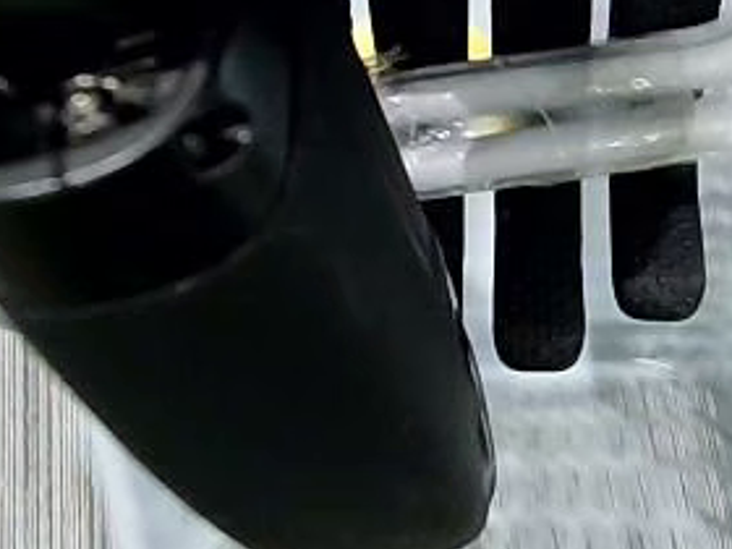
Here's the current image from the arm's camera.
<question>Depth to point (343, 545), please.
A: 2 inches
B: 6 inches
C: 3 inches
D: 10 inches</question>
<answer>C</answer>
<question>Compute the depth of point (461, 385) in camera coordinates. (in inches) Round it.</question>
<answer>3 inches</answer>
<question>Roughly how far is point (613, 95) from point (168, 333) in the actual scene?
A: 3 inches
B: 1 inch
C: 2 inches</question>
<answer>A</answer>
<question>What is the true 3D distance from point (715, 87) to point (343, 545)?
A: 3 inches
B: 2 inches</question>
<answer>A</answer>
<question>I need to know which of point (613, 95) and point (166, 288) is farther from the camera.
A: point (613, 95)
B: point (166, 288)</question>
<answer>A</answer>
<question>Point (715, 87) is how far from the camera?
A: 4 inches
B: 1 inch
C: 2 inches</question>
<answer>A</answer>
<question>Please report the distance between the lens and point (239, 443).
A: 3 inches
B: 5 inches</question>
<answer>A</answer>
